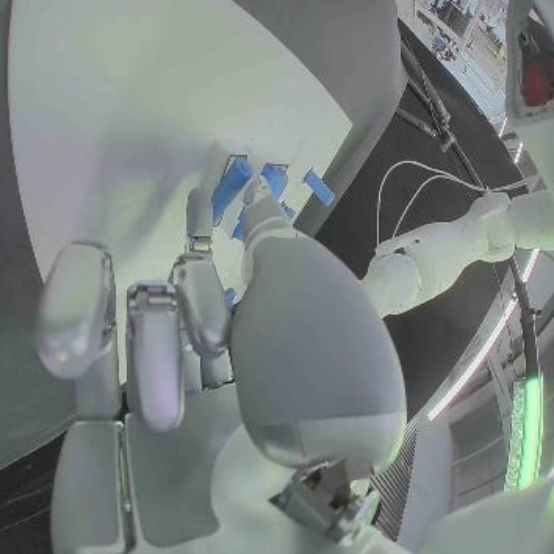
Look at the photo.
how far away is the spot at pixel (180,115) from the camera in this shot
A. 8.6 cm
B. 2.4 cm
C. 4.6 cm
A. 8.6 cm

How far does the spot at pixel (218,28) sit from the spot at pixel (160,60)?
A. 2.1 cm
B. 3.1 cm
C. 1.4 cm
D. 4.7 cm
B. 3.1 cm

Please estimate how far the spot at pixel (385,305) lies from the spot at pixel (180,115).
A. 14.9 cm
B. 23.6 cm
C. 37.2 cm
C. 37.2 cm

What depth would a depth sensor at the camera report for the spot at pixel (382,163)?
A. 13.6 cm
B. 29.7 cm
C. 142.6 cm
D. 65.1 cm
D. 65.1 cm

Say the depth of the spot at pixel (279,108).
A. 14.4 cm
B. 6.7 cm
A. 14.4 cm

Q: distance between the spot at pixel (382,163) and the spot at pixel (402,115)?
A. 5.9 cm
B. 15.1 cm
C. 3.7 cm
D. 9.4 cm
B. 15.1 cm

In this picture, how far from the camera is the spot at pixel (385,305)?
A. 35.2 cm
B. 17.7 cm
A. 35.2 cm

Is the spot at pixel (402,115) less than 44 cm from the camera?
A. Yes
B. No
B. No

